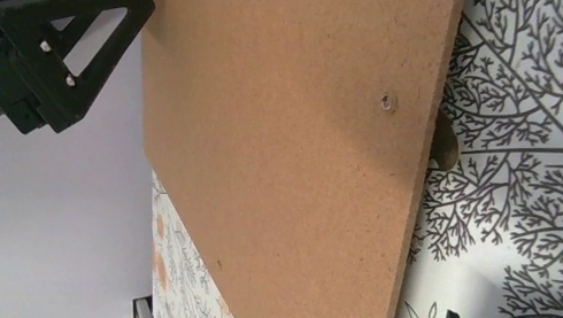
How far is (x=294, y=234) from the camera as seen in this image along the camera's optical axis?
6.13 inches

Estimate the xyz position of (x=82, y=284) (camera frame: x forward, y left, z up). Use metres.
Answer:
(0.466, 0.195, -0.122)

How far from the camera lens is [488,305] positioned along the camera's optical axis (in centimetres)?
9.3

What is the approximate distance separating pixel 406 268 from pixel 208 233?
14.5 centimetres

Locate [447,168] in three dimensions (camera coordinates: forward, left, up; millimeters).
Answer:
(101, -33, -2)

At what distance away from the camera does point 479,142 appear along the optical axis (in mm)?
93

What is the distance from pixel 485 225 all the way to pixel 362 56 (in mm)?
47

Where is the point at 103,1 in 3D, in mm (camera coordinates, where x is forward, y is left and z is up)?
(259, 94, 83)

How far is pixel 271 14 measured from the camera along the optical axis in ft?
0.522

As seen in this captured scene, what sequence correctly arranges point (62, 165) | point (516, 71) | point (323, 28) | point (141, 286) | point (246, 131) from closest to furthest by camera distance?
1. point (516, 71)
2. point (323, 28)
3. point (246, 131)
4. point (62, 165)
5. point (141, 286)

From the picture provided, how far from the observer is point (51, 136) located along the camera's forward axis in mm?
389

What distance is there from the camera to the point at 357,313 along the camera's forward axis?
126mm

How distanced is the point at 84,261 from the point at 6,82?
0.248 m

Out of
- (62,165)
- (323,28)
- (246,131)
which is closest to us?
(323,28)

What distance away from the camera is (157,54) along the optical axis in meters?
0.311

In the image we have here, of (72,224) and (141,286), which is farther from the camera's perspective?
(141,286)

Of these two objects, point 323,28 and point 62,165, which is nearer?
point 323,28

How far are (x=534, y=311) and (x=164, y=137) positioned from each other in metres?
0.259

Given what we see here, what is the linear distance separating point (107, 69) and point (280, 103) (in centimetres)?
15.2

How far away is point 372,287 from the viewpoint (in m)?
0.119

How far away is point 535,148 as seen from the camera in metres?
0.083
